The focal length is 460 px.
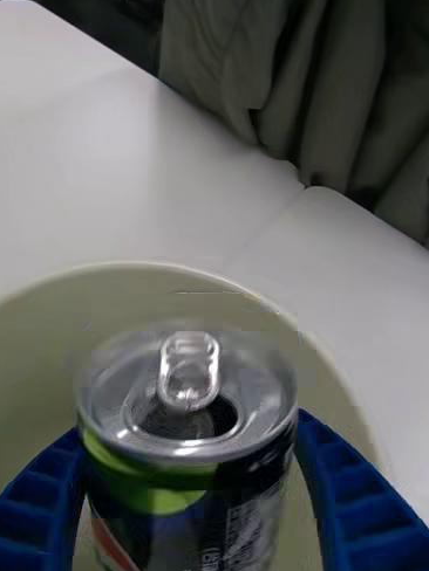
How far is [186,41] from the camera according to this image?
57.5cm

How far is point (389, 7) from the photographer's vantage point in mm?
444

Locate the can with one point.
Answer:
(189,482)

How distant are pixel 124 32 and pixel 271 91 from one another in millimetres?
2204

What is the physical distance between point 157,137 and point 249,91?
16.6cm

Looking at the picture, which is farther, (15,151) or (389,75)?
(15,151)

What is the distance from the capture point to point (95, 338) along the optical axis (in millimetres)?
250

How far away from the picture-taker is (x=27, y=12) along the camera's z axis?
2.501 feet

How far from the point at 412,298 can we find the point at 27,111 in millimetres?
556

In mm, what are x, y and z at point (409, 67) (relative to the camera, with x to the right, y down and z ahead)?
(197, -221, 472)

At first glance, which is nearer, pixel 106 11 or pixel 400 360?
pixel 400 360

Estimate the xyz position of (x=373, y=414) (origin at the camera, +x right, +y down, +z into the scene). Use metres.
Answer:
(0.160, 0.130, 0.463)

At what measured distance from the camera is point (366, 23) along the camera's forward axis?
0.447 meters

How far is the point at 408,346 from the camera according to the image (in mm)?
520

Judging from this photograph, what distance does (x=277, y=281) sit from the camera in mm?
537

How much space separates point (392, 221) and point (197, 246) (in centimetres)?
27.2

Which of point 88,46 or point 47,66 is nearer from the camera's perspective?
point 47,66

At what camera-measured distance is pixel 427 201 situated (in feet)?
1.828
